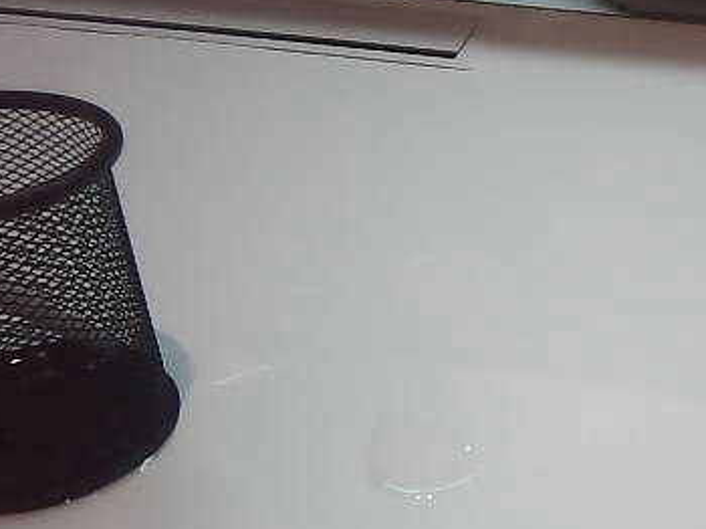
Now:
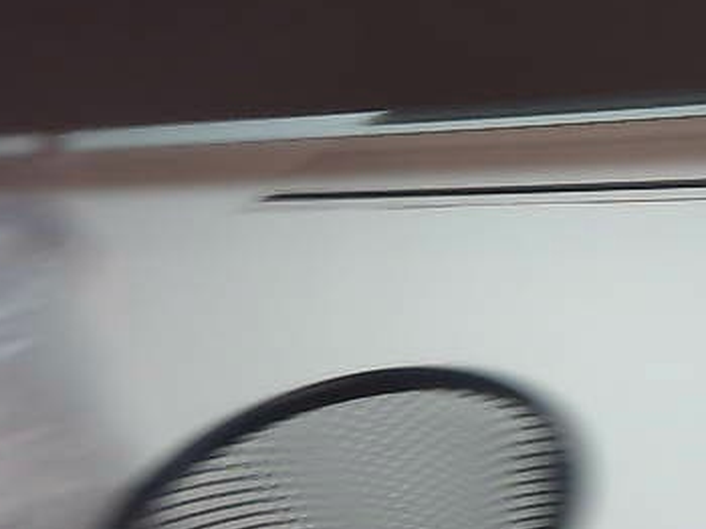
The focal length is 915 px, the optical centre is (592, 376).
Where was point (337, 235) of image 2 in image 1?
[6, 45]
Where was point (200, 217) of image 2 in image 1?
out of view
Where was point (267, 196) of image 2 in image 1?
out of view
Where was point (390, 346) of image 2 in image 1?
hidden
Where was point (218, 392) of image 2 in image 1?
out of view
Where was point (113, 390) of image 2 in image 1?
out of view
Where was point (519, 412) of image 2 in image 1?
[81, 121]
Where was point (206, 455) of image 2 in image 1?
out of view
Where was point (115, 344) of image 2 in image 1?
out of view
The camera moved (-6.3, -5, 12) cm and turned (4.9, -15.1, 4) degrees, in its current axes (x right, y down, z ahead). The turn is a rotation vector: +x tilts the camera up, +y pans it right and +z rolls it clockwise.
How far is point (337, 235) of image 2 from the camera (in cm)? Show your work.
Same point in image 1: (6, 45)
Lens distortion: small
Without the rotation = (6, 45) rotated by (-4.9, 15.1, -4) degrees = (296, 192)
Shift in y = 192 − 235 = -43 px
Pixels from centre = 192 − 376 = -184 px
Depth = (focal length × move down − pixels from centre × move ahead) ÷ shift = (915 × (-5) − (-184) × 12) ÷ (-43) = (-4575 − (-2208)) ÷ (-43) = -2367 ÷ (-43) = 55.0 cm
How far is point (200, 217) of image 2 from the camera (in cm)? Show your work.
Same point in image 1: out of view, so can't triangulate
Estimated depth ≈ 62.3 cm
